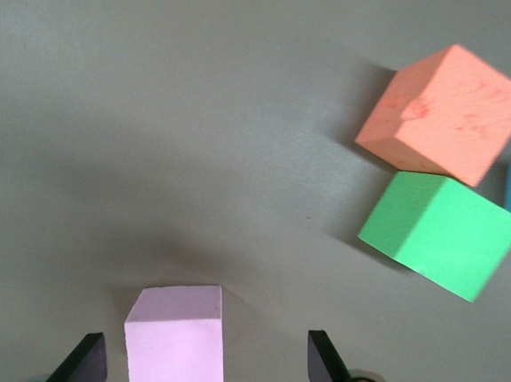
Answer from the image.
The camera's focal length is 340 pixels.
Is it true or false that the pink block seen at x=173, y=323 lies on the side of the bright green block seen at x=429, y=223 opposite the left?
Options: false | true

false

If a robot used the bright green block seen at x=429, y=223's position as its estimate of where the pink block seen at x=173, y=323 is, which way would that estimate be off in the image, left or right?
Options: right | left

right

